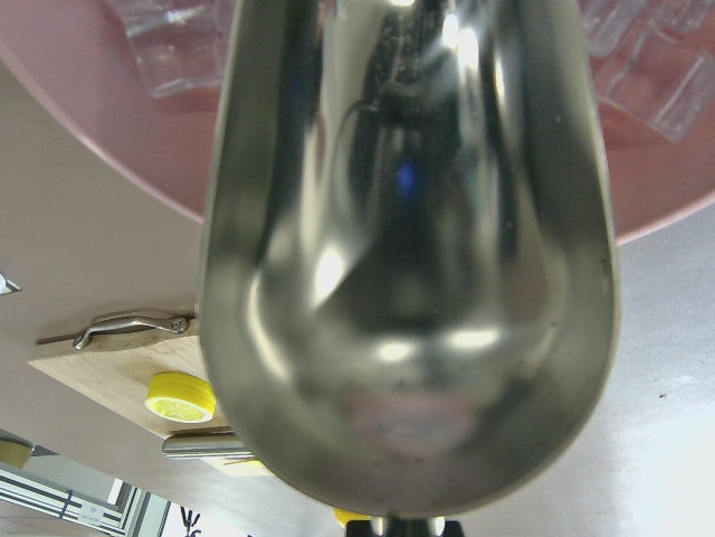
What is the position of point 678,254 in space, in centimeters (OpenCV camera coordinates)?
(18.4, -0.7, 29.7)

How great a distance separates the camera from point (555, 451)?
0.127m

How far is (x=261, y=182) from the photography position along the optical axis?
121mm

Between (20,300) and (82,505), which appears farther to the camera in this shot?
(82,505)

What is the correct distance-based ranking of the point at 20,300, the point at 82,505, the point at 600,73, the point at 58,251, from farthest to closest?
the point at 82,505
the point at 20,300
the point at 58,251
the point at 600,73

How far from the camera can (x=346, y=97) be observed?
11.8 cm

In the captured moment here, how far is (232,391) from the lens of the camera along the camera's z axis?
0.408 feet

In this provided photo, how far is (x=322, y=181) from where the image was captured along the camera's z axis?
0.118 m

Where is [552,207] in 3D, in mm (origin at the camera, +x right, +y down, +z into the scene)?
(46, -14, 124)

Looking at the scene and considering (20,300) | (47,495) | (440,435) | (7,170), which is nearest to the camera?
(440,435)

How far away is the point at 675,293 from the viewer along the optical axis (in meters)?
0.324

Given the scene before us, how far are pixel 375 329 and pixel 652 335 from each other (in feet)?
1.050

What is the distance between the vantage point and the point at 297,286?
120 millimetres

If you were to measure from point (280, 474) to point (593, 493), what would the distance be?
26.34 inches

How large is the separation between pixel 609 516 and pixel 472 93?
80.4 centimetres

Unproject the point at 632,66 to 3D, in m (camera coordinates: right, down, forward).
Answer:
(0.075, -0.055, 0.141)

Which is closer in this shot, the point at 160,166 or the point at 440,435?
the point at 440,435

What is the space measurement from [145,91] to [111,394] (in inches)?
16.69

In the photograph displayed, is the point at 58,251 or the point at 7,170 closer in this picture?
the point at 7,170

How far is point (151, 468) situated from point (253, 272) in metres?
0.752

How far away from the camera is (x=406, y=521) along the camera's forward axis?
11.7 centimetres

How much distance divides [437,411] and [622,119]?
9.9 cm

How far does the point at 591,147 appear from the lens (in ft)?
0.424
